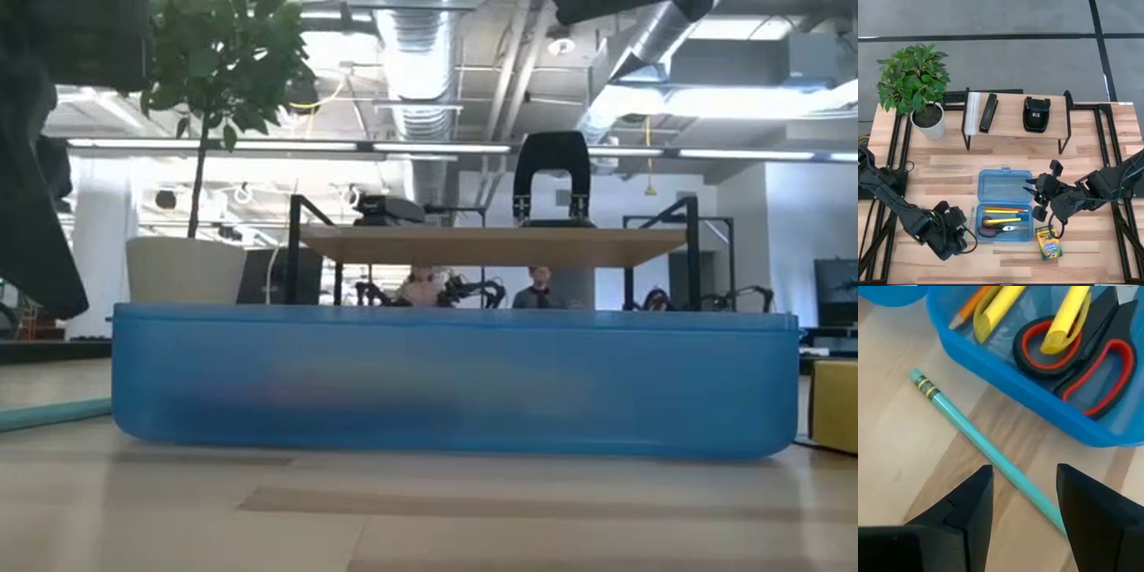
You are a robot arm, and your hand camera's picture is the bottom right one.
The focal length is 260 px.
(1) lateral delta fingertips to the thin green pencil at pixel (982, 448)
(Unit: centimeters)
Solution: left: 2.1 centimeters
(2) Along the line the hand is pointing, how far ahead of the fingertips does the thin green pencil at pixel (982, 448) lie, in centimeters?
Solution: 4.5 centimeters
